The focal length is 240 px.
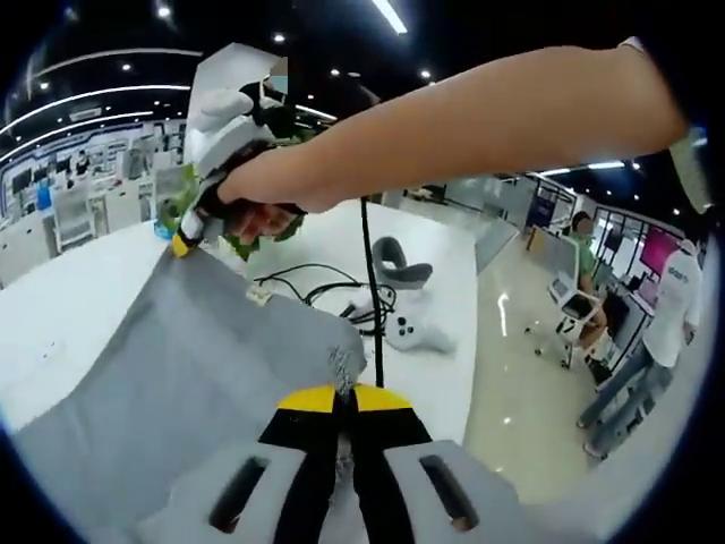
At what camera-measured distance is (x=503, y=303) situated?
240.1 centimetres

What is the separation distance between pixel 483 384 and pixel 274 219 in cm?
171.6

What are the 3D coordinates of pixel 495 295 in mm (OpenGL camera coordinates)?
(1676, -216, -2534)

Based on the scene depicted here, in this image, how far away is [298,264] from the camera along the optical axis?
23.84 inches

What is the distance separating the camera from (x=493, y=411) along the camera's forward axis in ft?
3.88

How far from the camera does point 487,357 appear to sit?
1633mm

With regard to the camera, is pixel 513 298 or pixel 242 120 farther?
pixel 513 298

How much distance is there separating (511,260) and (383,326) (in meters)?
4.42

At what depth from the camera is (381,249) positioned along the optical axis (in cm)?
61.5

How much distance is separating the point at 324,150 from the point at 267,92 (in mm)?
1633

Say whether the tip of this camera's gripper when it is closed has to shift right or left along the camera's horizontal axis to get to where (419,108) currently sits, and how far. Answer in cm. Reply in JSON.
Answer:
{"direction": "right", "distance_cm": 3.6}

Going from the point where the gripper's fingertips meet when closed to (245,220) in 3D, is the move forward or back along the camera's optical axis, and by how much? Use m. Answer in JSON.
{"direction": "forward", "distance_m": 0.099}

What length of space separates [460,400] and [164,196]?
2773 mm

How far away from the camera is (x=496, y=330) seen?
6.380 feet

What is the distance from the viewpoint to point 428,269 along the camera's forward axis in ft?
1.70

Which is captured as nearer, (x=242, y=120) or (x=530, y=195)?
(x=242, y=120)

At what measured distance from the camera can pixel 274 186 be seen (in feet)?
0.52

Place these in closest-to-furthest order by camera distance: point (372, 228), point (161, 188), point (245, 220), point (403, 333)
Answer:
1. point (245, 220)
2. point (403, 333)
3. point (372, 228)
4. point (161, 188)

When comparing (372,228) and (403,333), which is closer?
(403,333)

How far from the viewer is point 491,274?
3.04 meters

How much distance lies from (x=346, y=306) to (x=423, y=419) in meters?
0.27

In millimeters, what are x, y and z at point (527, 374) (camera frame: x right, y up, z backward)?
(1386, -785, -1460)

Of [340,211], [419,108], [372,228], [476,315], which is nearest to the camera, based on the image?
[419,108]

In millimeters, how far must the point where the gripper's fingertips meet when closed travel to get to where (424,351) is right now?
310

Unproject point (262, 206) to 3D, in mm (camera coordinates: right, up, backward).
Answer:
(-97, 73, -229)

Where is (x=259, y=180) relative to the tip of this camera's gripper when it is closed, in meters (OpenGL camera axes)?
(-0.069, 0.122, -0.035)

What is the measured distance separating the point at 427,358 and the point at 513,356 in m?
1.83
